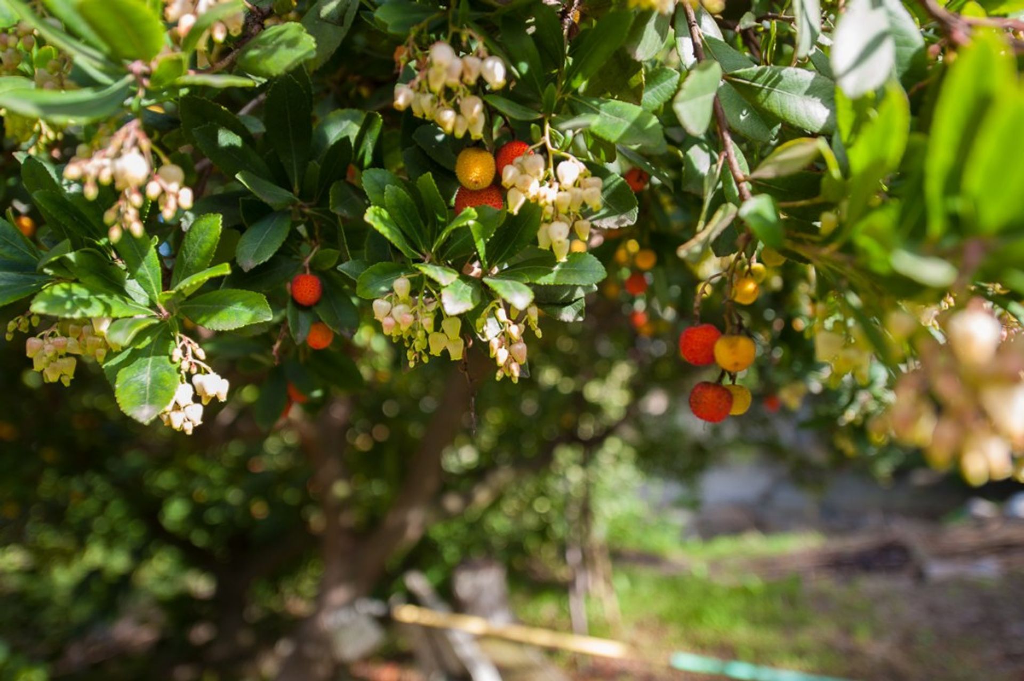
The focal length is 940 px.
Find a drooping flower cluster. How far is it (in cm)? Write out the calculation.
Position in the image: (128, 179)
Opposite edges: (77, 150), (188, 209)
Span in pixels = sqrt((188 - 77)^2 + (209 - 150)^2) = 126 px
Real span: about 5.1 cm
Depth = focal length * real span / span in pixels = 940 * 5.1 / 126 = 38.0 cm
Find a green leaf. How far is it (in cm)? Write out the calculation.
Position in the image: (961, 120)
Opposite edges: (929, 232), (992, 36)
Span in pixels = sqrt((992 - 929)^2 + (232 - 36)^2) = 206 px
Real span: about 6.9 cm
Depth = focal length * real span / span in pixels = 940 * 6.9 / 206 = 31.5 cm
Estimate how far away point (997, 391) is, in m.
0.290
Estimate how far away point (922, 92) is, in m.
0.424
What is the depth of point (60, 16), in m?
0.378
